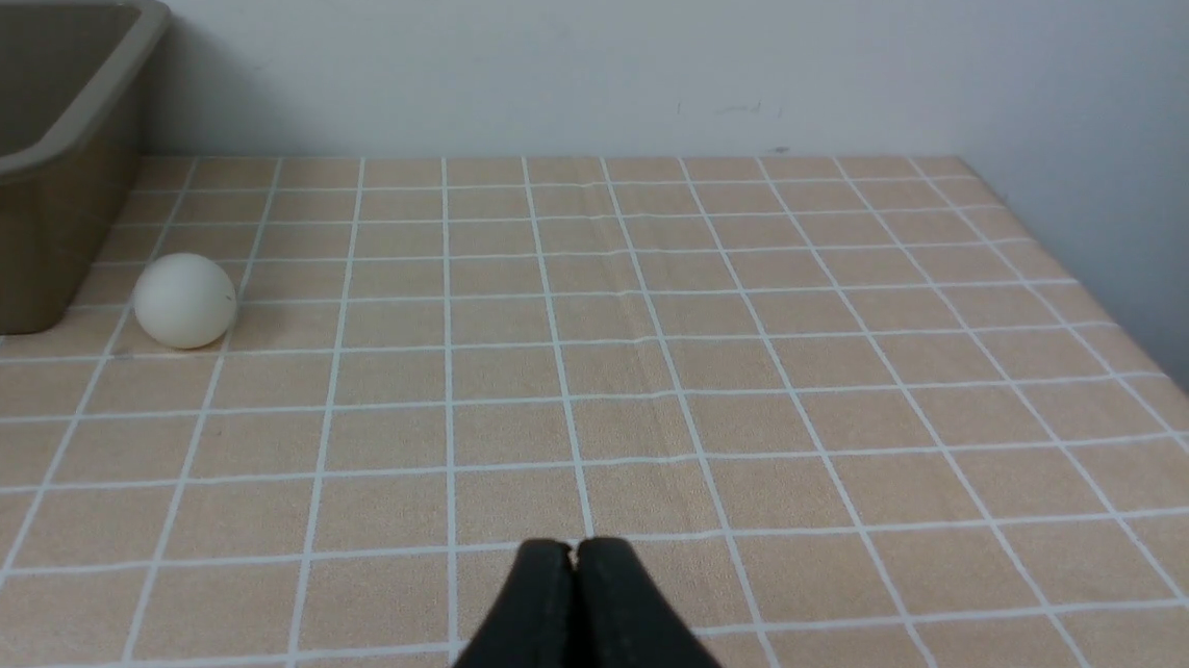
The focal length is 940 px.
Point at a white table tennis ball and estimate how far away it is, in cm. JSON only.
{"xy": [182, 290], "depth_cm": 39.1}
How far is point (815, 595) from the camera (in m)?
0.308
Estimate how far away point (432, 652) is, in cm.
28.9
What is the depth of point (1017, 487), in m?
0.350
